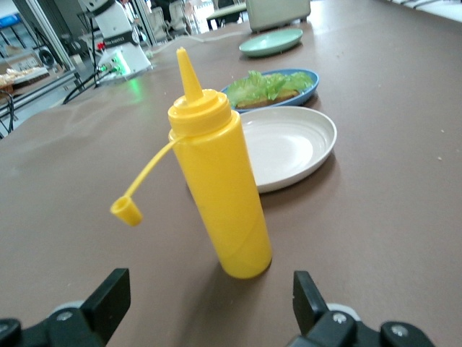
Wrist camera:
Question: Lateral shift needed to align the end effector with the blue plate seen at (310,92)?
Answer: right 14.2 cm

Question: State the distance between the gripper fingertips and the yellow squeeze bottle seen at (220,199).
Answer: 4.8 cm

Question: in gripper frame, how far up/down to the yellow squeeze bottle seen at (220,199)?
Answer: up 4.1 cm

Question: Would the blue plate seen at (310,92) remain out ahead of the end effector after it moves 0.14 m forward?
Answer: yes

